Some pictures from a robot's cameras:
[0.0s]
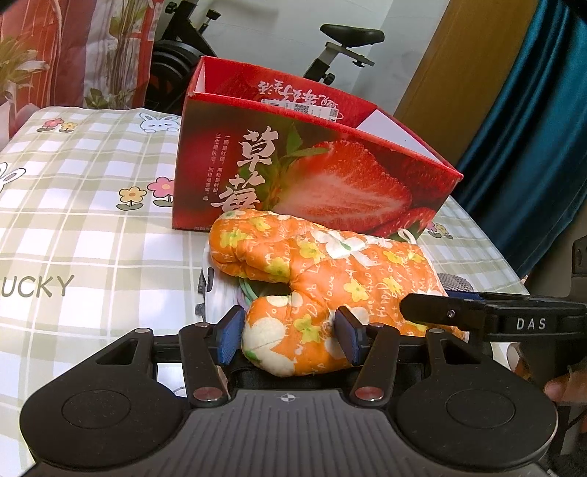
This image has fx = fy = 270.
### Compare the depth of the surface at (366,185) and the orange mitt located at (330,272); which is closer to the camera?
orange mitt located at (330,272)

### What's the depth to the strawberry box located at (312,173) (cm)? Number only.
23

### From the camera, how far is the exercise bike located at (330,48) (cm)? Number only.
83

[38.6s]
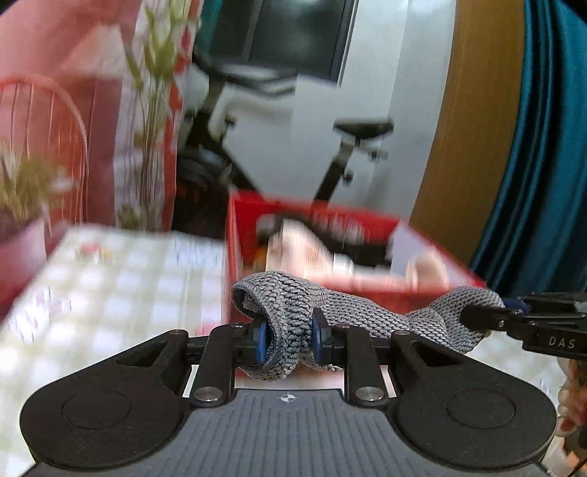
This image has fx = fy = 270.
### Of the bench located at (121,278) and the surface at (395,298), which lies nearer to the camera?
surface at (395,298)

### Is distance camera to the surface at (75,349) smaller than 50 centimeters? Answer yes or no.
yes

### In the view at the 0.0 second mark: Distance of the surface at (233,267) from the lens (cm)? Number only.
17

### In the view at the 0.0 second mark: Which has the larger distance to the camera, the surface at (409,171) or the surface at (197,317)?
surface at (409,171)

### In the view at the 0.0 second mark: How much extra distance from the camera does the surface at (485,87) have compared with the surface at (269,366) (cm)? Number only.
47

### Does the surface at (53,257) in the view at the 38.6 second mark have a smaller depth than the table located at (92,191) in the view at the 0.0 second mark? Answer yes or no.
no

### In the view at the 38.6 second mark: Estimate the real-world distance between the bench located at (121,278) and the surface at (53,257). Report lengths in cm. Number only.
16

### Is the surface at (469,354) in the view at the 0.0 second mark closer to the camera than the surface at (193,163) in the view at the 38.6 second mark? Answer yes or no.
yes

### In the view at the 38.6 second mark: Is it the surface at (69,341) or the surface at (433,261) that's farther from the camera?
surface at (433,261)

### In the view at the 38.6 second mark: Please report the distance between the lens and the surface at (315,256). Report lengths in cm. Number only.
27

